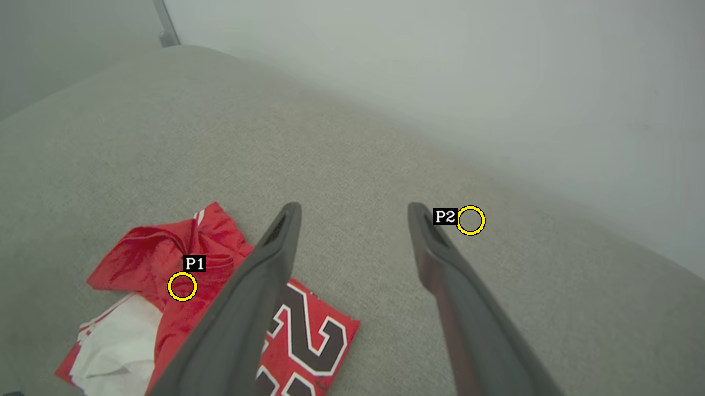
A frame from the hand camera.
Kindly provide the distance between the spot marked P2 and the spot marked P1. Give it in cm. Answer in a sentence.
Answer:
The straight-line distance between the spot marked P2 and the spot marked P1 is 31.0 cm.
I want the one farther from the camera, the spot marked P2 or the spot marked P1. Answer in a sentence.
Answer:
Of the spot marked P2 and the spot marked P1, the more distant from the viewpoint is the spot marked P2.
